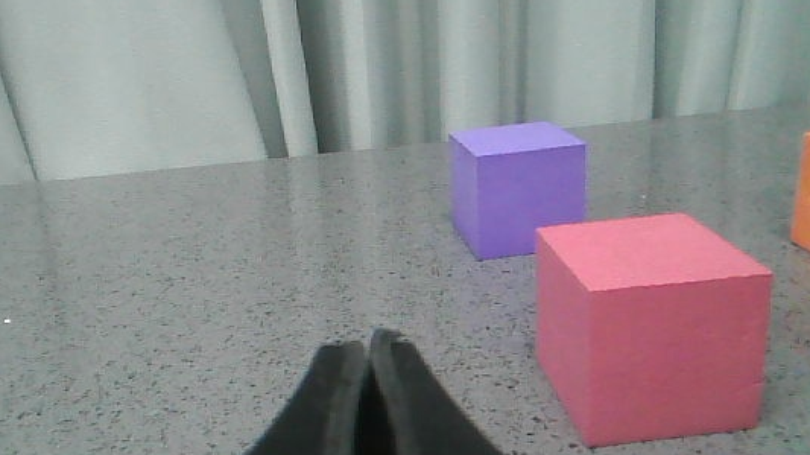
Q: If a reach ended at the purple cube seen at column 517, row 175 instead of the pinkish-red cube seen at column 652, row 305, which way must the arm go to fix it, left or right?
A) left
B) right
A: B) right
Q: Claim one: the purple cube seen at column 517, row 175 sits left of the pinkish-red cube seen at column 652, row 305. Claim two: the purple cube seen at column 517, row 175 sits right of the pinkish-red cube seen at column 652, row 305. Which claim is false, the first claim or the second claim?
A) the second claim
B) the first claim
A: A) the second claim
